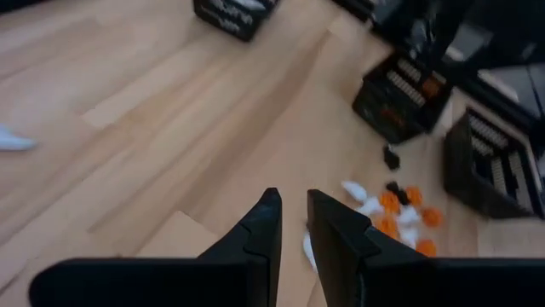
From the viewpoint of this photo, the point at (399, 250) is 6 centimeters away.
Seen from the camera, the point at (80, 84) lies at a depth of 26 centimeters.
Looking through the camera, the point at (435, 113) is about 36 centimeters away.
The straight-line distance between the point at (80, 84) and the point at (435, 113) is 41 centimeters.
